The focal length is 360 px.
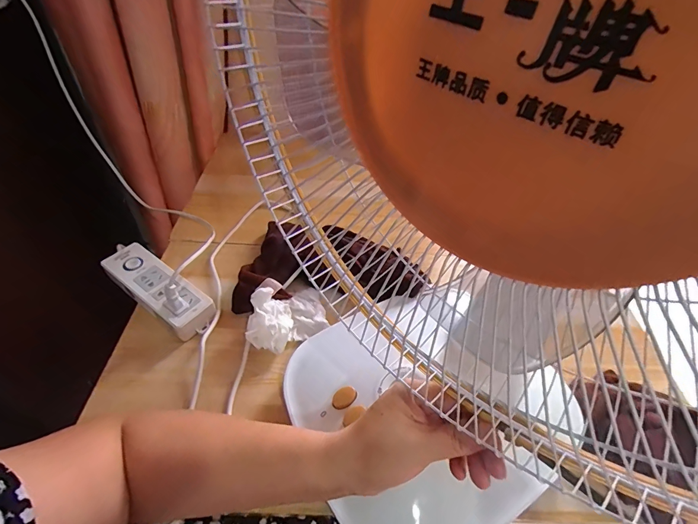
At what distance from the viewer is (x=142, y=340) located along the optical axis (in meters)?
0.444

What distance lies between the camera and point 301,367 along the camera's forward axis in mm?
392

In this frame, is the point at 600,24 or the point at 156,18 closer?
the point at 600,24

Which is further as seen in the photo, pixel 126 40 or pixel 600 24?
pixel 126 40

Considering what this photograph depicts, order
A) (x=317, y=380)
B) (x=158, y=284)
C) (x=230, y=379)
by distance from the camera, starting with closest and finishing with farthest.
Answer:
(x=317, y=380) < (x=230, y=379) < (x=158, y=284)

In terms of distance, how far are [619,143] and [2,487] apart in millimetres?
335

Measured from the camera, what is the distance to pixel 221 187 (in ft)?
2.092

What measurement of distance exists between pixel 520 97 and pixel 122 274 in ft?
1.718

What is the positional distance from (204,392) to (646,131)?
437 mm

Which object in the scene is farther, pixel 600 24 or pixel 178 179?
pixel 178 179

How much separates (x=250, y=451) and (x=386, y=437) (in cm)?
11.1

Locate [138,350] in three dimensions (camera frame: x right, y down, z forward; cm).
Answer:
(-25.4, 10.7, 43.7)

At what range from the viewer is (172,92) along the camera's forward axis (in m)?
0.588

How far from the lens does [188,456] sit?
0.284 meters

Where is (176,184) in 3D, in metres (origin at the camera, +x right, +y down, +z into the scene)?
(-0.344, -0.154, 0.720)

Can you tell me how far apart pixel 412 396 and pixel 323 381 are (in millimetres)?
137

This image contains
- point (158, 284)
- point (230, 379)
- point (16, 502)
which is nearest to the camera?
point (16, 502)

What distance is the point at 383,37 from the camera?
0.108 metres

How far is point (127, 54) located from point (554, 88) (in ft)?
2.071

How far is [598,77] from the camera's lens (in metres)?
0.076

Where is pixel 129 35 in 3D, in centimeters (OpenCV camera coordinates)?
(-30.7, -31.7, 50.5)

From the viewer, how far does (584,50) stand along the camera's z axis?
75 mm

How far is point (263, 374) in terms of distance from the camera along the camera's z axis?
42.6 cm
